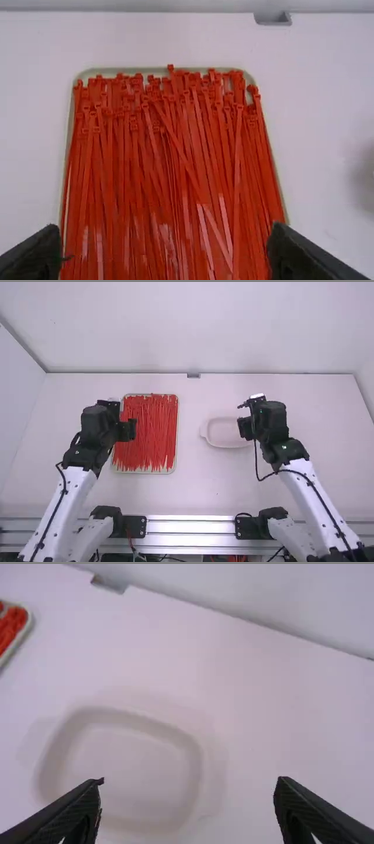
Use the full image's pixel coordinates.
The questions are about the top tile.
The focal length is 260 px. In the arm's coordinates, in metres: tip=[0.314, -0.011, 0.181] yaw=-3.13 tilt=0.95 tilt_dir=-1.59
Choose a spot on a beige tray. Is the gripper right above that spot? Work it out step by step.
Beige tray: at (69, 132)
Where the gripper would land: (156, 265)
Offset right in the image: about -0.113 m
Offset up in the image: about 0.153 m
Image right, in the arm's axes = (cos(yaw), sin(yaw)) = (cos(-3.13), sin(-3.13)) = (-1.000, -0.012)
Image up, in the arm's axes = (-sin(yaw), cos(yaw)) = (0.012, -1.000)
Move = offset right * image right + offset up * image up = -0.113 * (-1.000, -0.012) + 0.153 * (0.012, -1.000) = (0.115, -0.152) m
New position = tip + move = (0.314, -0.011) + (0.115, -0.152) = (0.429, -0.163) m
Distance to move = sqrt(0.115^2 + (-0.152)^2) = 0.191 m
Lined up (within 0.02 m)? 0.191 >= 0.02, so no
